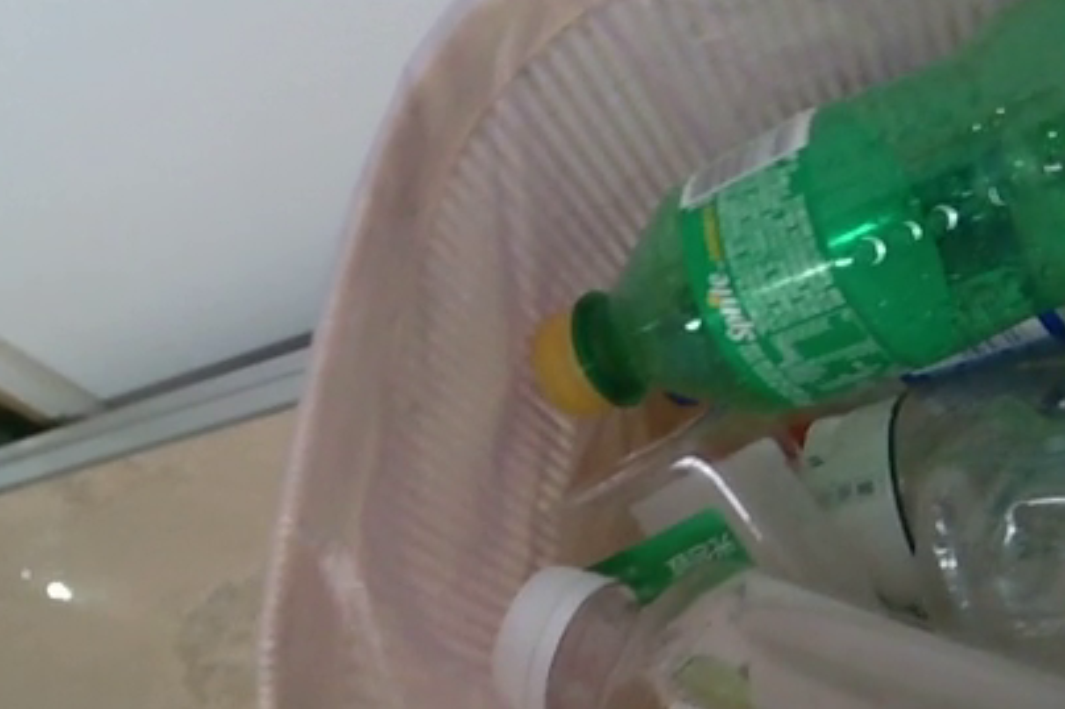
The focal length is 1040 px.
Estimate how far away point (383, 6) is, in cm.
51.9
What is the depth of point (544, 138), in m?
0.27
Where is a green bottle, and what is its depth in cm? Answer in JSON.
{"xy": [1050, 170], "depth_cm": 18.5}
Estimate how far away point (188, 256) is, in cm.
71.8
